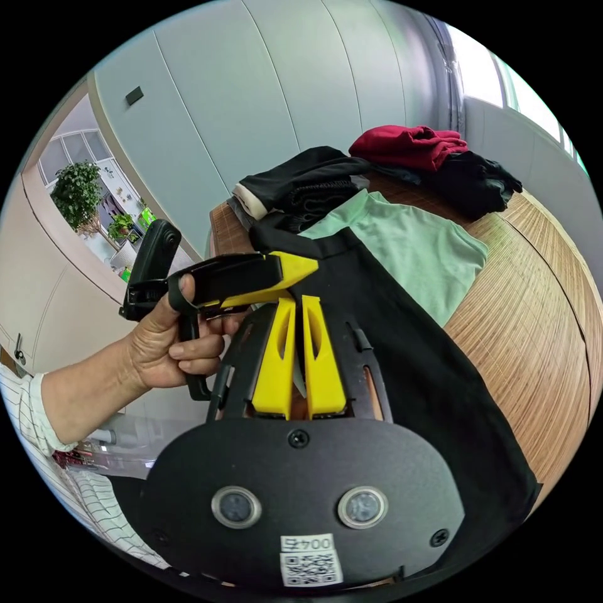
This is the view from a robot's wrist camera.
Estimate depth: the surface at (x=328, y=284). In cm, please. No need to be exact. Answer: 33 cm
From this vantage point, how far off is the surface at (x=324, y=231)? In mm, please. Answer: 419 mm
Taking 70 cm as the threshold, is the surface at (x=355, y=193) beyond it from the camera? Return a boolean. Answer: false
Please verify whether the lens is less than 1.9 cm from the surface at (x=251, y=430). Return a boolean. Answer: false
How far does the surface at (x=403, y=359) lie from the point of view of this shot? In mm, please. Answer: 244 mm
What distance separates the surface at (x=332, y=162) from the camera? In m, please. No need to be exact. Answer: 0.46 m
